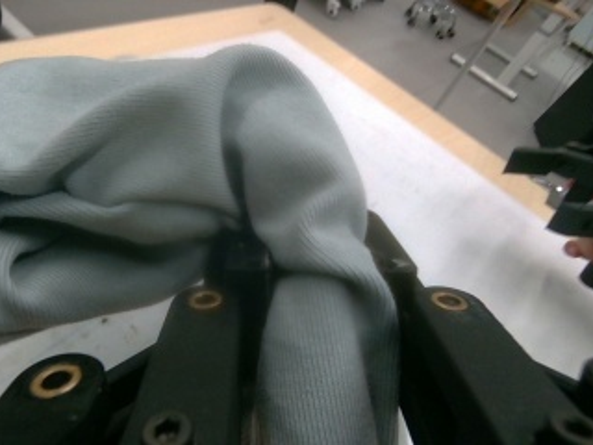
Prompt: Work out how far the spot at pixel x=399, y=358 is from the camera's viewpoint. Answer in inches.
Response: 3

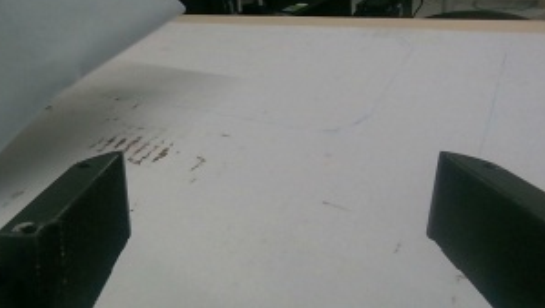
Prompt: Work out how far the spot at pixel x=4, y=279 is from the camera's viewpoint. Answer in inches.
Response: 2

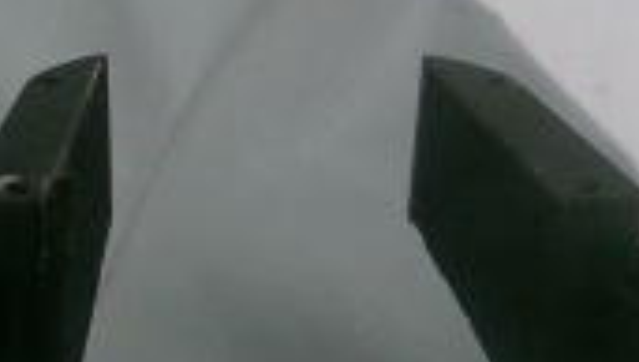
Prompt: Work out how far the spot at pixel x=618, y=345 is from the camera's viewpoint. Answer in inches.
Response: 3

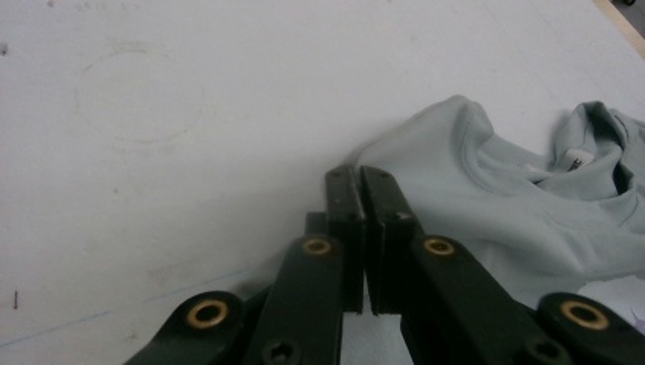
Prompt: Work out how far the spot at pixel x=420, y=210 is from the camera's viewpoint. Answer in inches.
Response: 6

